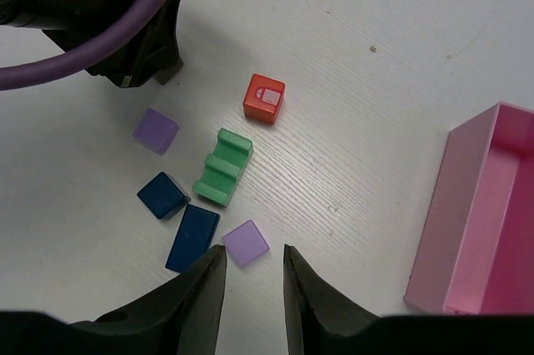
Starting at the pink box at (486, 259) in the picture, would you move down or up to reach the blue block at (161, 195)?
=> up
If you compare how far the purple block at (155, 132) and the green block at (225, 164) are from the gripper's fingertips, which one is farther?
=> purple block
On which side of the pink box at (486, 259) do the gripper's jaws appear in the photo, left or right?
=> left
keeping the gripper still, which horizontal direction in the frame should the blue block at (161, 195) go to line up with it?
=> right
